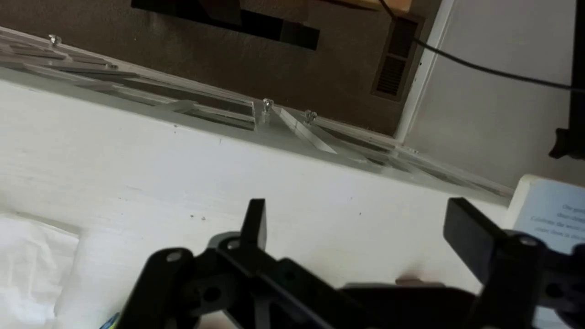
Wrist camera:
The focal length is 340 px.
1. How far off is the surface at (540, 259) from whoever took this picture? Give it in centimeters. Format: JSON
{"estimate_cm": 10.5}
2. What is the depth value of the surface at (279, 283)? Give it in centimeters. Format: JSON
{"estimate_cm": 8.8}
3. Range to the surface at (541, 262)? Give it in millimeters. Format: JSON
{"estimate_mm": 103}
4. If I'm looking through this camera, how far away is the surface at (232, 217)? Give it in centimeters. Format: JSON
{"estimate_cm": 28.2}
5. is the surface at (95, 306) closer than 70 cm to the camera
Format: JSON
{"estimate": true}
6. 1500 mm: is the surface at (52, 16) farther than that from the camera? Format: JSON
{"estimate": false}
